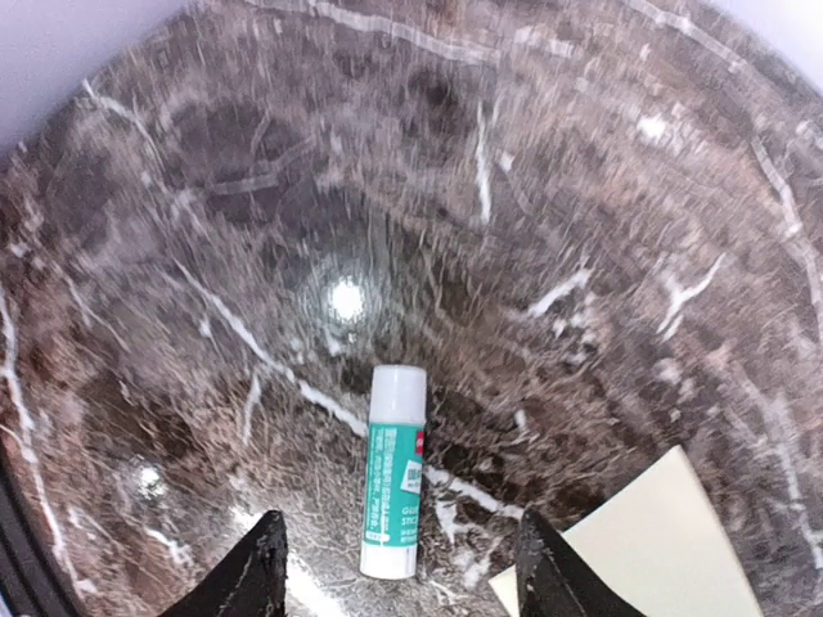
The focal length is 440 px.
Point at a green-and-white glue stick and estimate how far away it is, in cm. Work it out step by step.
Pixel: (391, 469)
Edge pixels: (366, 470), (421, 474)
Apparent span = sqrt((421 - 366)^2 + (474 - 470)^2) = 55 px
Real span: about 2.2 cm
Depth = focal length * real span / apparent span = 440 * 2.2 / 55 = 17.6 cm
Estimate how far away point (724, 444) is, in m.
0.178
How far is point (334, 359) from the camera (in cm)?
20.7
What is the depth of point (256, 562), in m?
0.072
